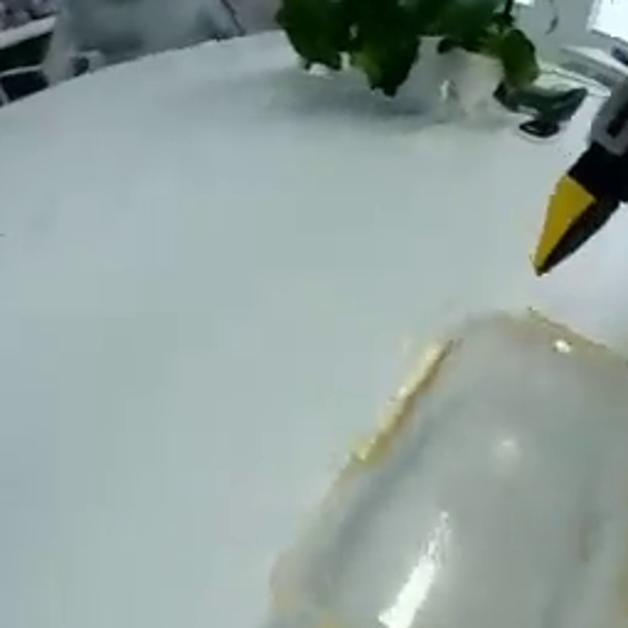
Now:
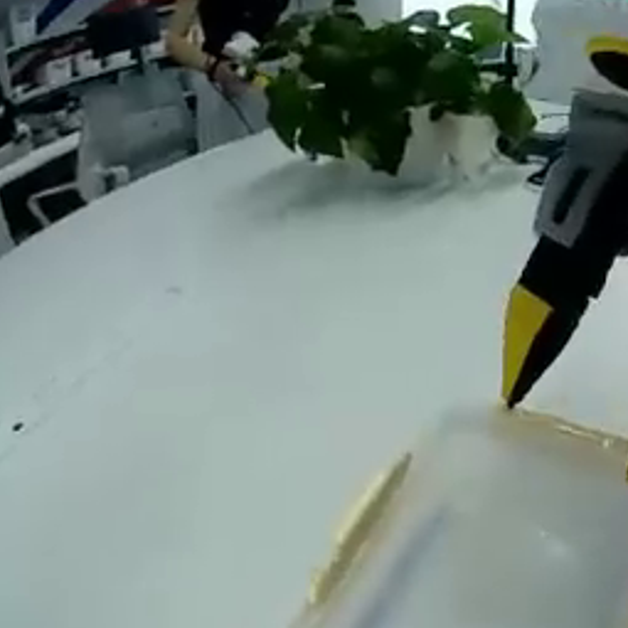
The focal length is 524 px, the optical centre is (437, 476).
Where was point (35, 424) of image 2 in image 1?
[5, 285]
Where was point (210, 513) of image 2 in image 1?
[199, 388]
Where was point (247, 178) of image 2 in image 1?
[237, 77]
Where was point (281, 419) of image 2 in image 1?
[275, 305]
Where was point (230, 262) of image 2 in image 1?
[220, 151]
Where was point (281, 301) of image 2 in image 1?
[274, 195]
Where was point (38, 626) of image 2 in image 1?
out of view
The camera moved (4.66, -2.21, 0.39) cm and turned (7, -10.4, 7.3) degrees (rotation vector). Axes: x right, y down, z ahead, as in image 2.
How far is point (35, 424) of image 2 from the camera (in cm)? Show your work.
Match in image 1: (5, 285)
Lens distortion: too large to triangulate
Estimated depth ≈ 32.9 cm
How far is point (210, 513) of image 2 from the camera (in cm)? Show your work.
Match in image 1: (199, 388)
Lens distortion: too large to triangulate
Estimated depth ≈ 27.6 cm
